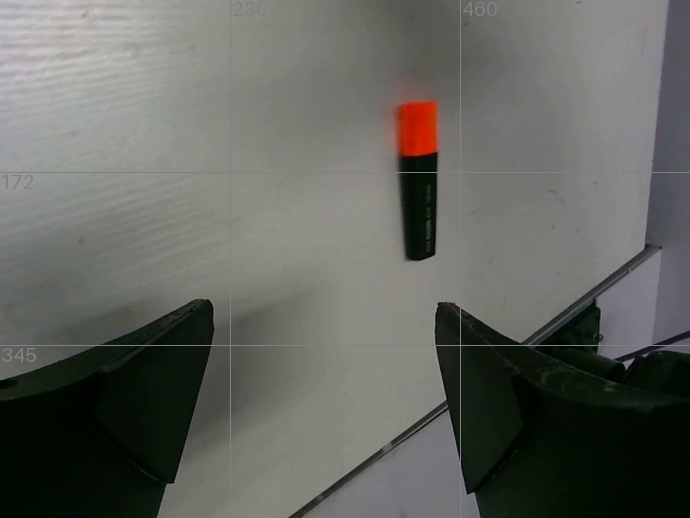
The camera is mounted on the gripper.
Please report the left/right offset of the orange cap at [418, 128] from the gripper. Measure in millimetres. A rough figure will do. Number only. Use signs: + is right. 56
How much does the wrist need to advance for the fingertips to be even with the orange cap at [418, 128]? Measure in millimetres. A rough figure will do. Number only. 151
